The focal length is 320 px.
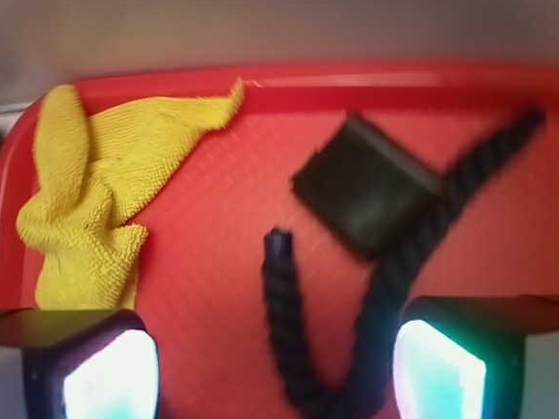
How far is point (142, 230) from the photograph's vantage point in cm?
16.0

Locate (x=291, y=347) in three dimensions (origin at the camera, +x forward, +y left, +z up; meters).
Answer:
(0.141, -0.006, -0.062)

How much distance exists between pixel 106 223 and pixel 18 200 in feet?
0.239

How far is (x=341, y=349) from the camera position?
0.477 ft

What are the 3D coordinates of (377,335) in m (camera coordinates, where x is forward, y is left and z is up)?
(0.134, -0.042, -0.053)

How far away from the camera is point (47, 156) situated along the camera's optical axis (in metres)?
0.157

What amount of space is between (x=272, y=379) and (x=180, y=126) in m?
0.137

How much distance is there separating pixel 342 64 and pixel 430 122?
5.2cm

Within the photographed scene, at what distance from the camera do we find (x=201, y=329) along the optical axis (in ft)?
0.510

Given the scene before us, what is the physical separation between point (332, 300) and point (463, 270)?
2.38 inches

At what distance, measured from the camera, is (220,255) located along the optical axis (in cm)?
16.0

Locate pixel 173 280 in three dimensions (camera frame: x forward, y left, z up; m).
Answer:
(0.161, 0.055, -0.037)

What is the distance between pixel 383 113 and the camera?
0.161 meters

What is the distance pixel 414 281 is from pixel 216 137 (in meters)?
0.122

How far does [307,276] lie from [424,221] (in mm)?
58

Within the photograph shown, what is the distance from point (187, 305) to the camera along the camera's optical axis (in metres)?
0.158

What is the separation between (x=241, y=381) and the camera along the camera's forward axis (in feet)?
0.492

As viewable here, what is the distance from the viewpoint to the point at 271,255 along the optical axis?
5.91 inches
